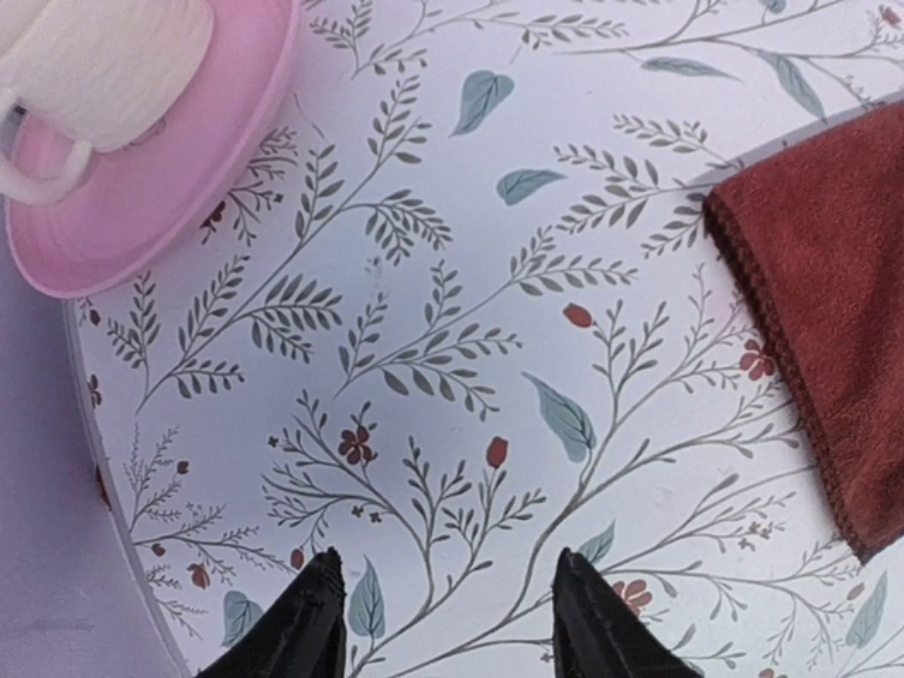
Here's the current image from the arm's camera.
How far apart are the jaw tips and the towel at (805, 226)?
15.6cm
